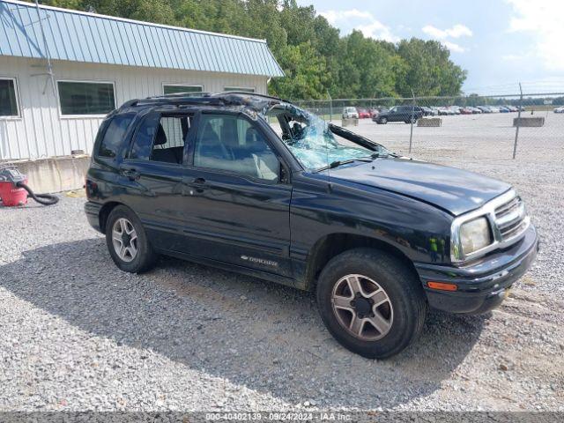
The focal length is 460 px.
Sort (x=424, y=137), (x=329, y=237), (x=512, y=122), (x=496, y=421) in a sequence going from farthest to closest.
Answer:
(x=512, y=122) > (x=424, y=137) > (x=329, y=237) > (x=496, y=421)

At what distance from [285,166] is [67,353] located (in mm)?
2222

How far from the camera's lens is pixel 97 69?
36.3 ft

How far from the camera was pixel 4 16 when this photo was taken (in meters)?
9.23

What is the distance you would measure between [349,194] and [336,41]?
74.4 meters

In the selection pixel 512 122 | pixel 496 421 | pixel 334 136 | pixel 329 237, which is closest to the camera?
pixel 496 421

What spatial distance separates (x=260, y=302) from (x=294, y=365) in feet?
3.60

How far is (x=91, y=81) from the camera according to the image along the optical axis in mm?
11055

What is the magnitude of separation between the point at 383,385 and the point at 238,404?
3.19 ft

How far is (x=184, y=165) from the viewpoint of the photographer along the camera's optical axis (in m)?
4.31

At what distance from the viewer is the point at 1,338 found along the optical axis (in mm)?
3752

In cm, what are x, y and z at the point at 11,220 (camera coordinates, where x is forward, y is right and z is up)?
(787, -467, -16)

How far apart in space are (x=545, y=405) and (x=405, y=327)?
0.93m

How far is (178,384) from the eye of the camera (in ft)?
10.2

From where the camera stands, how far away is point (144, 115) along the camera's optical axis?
15.8 ft

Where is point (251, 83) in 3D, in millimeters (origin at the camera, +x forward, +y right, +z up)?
(14562, -971, 4095)

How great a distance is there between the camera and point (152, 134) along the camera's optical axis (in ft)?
15.6

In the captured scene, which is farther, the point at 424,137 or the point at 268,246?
the point at 424,137

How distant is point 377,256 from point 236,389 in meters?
1.31

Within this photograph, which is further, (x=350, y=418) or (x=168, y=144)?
(x=168, y=144)

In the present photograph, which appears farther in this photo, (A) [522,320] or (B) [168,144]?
(B) [168,144]

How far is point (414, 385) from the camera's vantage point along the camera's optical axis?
3045 millimetres

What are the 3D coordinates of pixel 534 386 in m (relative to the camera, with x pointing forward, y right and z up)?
(3.00, 1.66, -1.15)
